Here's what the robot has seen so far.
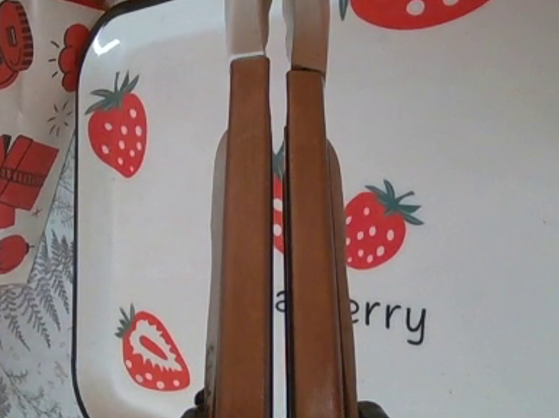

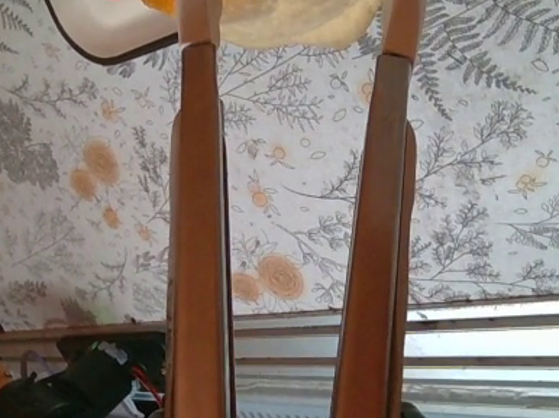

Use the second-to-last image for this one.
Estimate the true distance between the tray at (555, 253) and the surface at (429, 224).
Around 0.049 m
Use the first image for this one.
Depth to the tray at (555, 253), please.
Around 0.206 m
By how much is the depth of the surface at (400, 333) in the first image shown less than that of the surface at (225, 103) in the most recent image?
0.134 m
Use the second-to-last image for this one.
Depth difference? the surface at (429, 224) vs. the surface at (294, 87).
Around 0.134 m
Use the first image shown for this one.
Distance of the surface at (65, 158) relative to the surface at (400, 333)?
Around 0.263 m
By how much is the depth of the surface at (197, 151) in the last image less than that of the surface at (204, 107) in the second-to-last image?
0.219 m
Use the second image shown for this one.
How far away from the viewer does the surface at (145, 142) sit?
Around 0.431 m
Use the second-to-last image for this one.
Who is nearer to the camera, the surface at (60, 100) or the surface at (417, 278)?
The surface at (417, 278)
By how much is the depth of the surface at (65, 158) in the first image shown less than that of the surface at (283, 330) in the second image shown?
0.060 m
